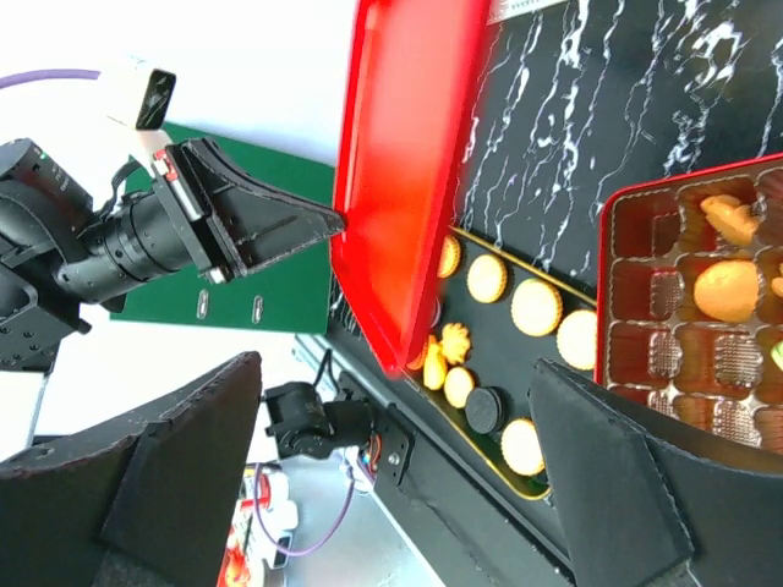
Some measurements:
fingers to the red gridded tin seen at (705, 372) forward along the gripper's pointing direction:
8.0 centimeters
the red lid seen at (417, 55) approach depth from fingertips:
15.5 centimeters
TCP lateral offset to the red gridded tin seen at (705, 372):
Right 20.3 centimeters
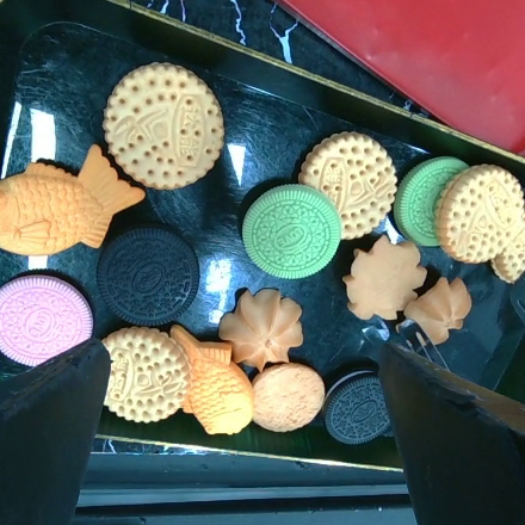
fingers to the tan shell-shaped cookie seen at (384, 279) forward along the gripper's pointing direction:
7.0 centimeters
the tray seen at (48, 59) approach depth from fingertips:
10.2 centimeters
TCP lateral offset to the tan shell-shaped cookie seen at (384, 279):
Right 6.6 centimeters
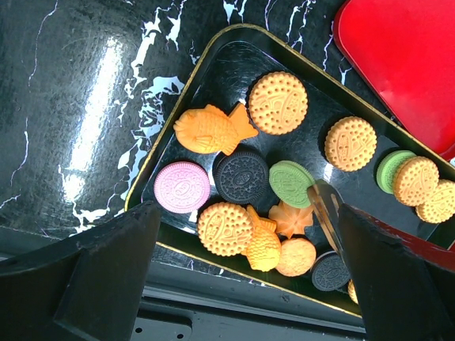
fingers to the tan shell-shaped cookie seen at (440, 206) forward along the gripper's pointing direction:
9.1 centimeters
the black gold-rimmed tray seen at (243, 52) approach depth from fingertips:
13.6 centimeters
TCP lateral offset to the tan shell-shaped cookie seen at (440, 206):
Right 19.1 centimeters
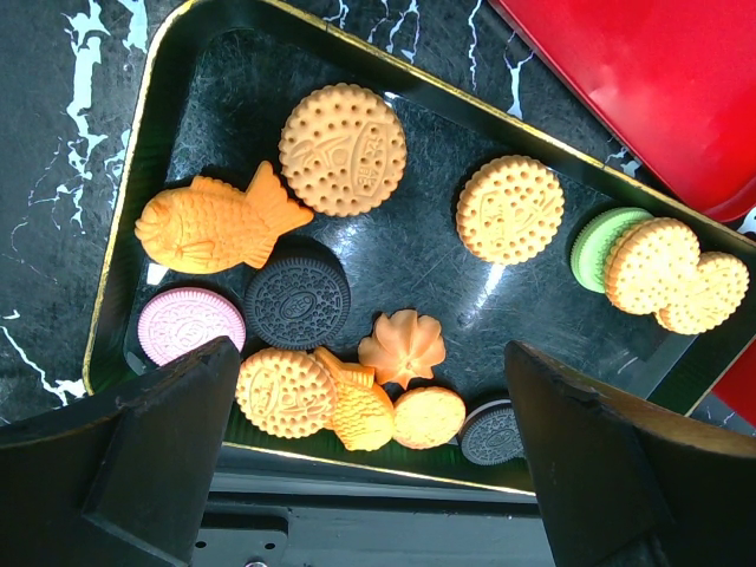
fingers to the black gold-rimmed tray seen at (232, 64) forward along the gripper's pointing direction:
8.4 centimeters
TCP lateral offset to the black gold-rimmed tray seen at (232, 64):
Left 5.1 centimeters
